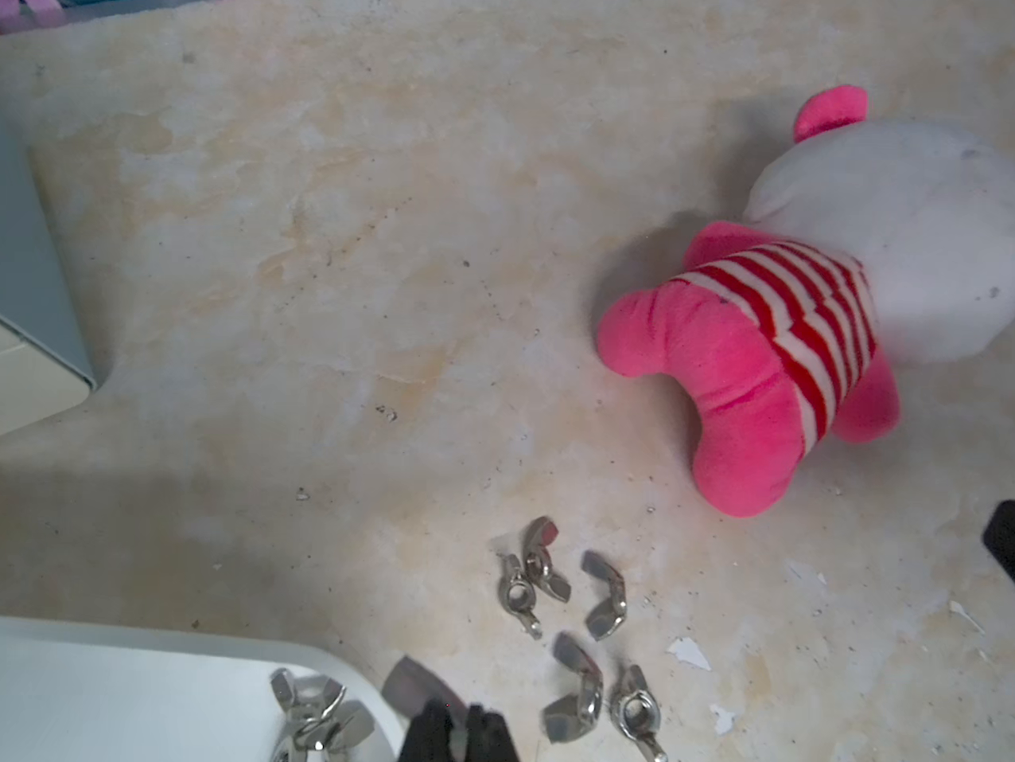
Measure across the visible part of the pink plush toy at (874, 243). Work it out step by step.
Actual size ≈ 16.6 cm
Endpoints: (696, 406), (985, 143)
Apparent size = sqrt((985 - 696)^2 + (406 - 143)^2) = 391 px
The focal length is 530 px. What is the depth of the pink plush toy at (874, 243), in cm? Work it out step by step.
Distance = focal length * actual size / apparent size = 530 * 16.6 / 391 = 22.5 cm
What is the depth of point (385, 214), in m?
0.28
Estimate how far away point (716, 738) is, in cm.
23.3
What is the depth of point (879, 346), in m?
0.23
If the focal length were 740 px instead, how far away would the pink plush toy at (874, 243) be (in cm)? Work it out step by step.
Distance = focal length * actual size / apparent size = 740 * 16.6 / 391 = 31.4 cm
